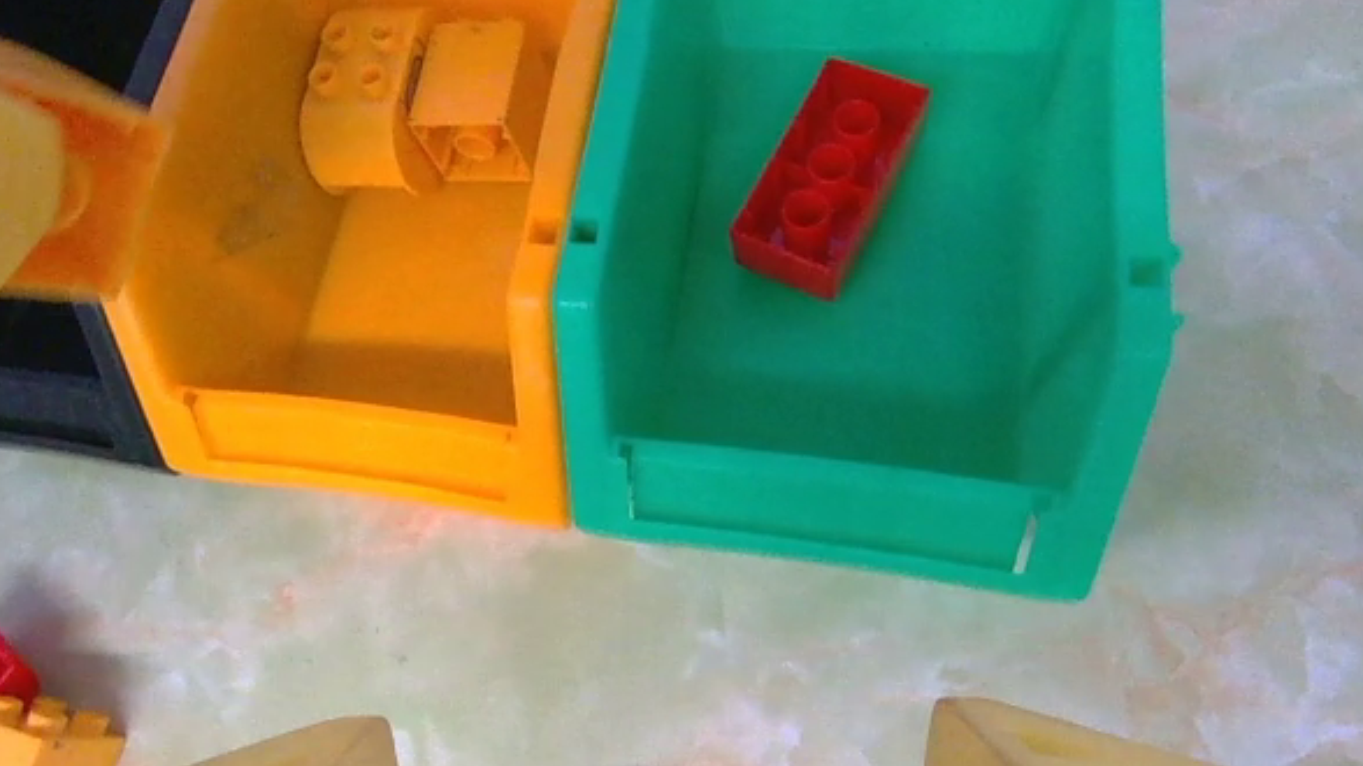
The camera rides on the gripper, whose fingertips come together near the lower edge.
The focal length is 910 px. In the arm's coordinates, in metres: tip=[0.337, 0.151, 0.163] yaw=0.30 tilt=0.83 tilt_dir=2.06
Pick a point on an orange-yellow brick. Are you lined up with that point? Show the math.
Orange-yellow brick: at (10, 764)
Going straight down, the gripper lands at: (782, 750)
Error right in the image ≈ -0.200 m
Error up in the image ≈ 0.000 m
Image right, in the arm's axes = (cos(yaw), sin(yaw)) = (cos(0.30), sin(0.30)) = (0.955, 0.296)
Image up, in the arm's axes = (-sin(yaw), cos(yaw)) = (-0.296, 0.955)
Move = error right × image right + error up × image up = -0.200 × (0.955, 0.296) + 0.000 × (-0.296, 0.955) = (-0.191, -0.059) m
Target = tip + move = (0.337, 0.151) + (-0.191, -0.059) = (0.146, 0.092) m
Length of the move = √((-0.191)² + (-0.059)²) = 0.200 m
Lined up (within 0.02 m)? 0.200 ≥ 0.02, so no
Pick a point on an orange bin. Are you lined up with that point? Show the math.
Orange bin: at (319, 335)
Going straight down, the gripper lands at: (782, 750)
Error right in the image ≈ -0.138 m
Error up in the image ≈ 0.128 m
Image right, in the arm's axes = (cos(yaw), sin(yaw)) = (cos(0.30), sin(0.30)) = (0.955, 0.296)
Image up, in the arm's axes = (-sin(yaw), cos(yaw)) = (-0.296, 0.955)
Move = error right × image right + error up × image up = -0.138 × (0.955, 0.296) + 0.128 × (-0.296, 0.955) = (-0.170, 0.081) m
Target = tip + move = (0.337, 0.151) + (-0.170, 0.081) = (0.167, 0.232) m
Length of the move = √((-0.170)² + 0.081²) = 0.188 m
Lined up (within 0.02 m)? 0.188 ≥ 0.02, so no
